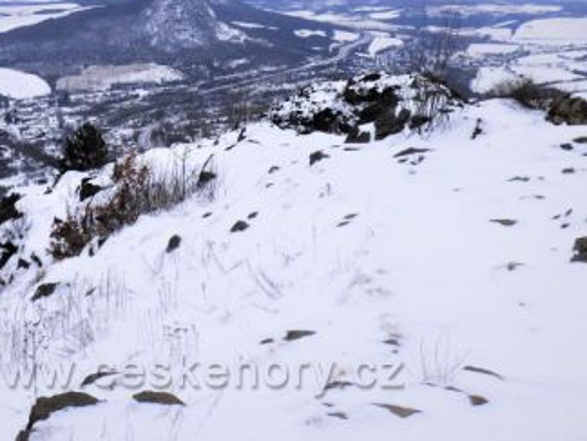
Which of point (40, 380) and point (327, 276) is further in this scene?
point (327, 276)

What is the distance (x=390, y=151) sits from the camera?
36.6 feet

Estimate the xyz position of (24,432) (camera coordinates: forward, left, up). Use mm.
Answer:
(3588, 1789, -1409)

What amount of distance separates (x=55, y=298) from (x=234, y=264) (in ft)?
8.77

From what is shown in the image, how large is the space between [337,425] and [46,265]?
847 cm

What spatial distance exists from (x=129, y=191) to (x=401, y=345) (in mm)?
7896

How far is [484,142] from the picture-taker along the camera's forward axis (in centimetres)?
1058

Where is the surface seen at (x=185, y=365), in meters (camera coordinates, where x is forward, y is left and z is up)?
(4.88, 0.96, -1.24)

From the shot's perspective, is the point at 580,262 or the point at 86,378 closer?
the point at 86,378

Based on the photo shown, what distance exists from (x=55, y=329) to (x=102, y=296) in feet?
2.95

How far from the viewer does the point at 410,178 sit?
31.2 ft

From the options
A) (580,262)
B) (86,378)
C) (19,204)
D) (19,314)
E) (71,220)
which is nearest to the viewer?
(86,378)

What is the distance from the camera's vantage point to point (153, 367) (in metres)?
4.92

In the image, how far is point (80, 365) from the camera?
5.26m

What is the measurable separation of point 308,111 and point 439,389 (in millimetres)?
13268

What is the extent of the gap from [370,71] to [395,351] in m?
12.6

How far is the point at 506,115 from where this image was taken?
1167 cm

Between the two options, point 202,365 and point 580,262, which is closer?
point 202,365

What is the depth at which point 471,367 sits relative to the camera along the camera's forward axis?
448cm

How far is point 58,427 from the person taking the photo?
3685mm

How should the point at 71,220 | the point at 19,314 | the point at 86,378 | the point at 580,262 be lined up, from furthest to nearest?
the point at 71,220, the point at 19,314, the point at 580,262, the point at 86,378

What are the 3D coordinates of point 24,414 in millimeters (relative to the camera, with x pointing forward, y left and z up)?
(4235, 2119, -1527)

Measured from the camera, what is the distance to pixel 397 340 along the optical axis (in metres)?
4.97
